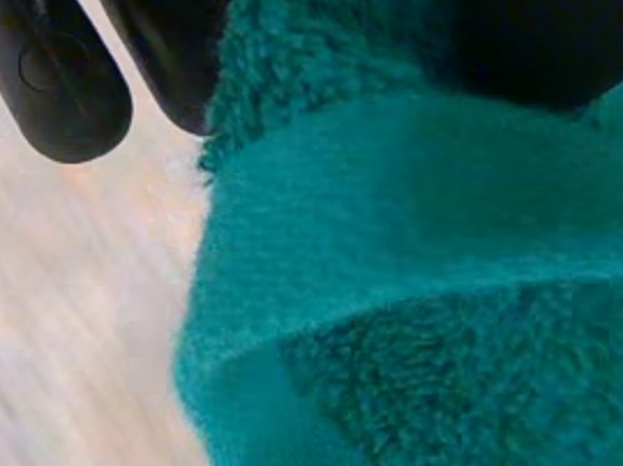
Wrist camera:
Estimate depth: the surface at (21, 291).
53.3 cm

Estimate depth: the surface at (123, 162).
54.2 cm

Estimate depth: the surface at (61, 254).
53.5 cm

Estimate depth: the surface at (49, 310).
52.9 cm

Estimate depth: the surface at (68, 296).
52.9 cm

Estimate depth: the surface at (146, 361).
51.7 cm

